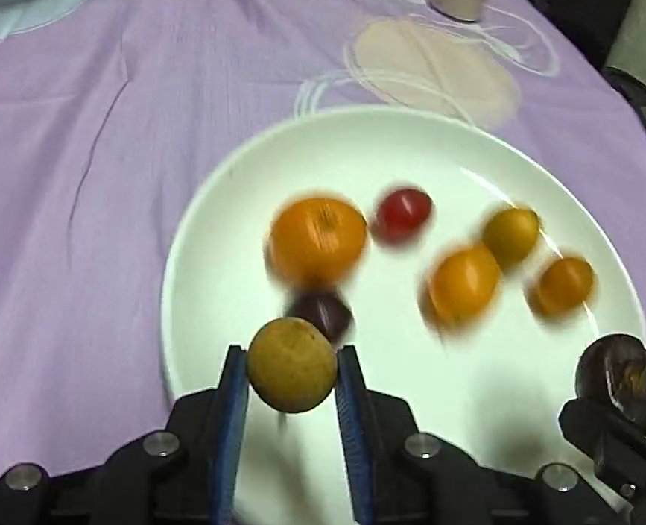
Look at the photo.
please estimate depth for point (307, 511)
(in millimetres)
Around 158 mm.
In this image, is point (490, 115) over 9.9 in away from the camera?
Yes.
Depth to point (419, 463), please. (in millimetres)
Around 74 mm.
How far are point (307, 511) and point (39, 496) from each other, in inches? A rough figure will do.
Around 5 in.
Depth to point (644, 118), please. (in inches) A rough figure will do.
Around 41 in.
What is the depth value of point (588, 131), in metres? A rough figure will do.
Around 0.36 m.
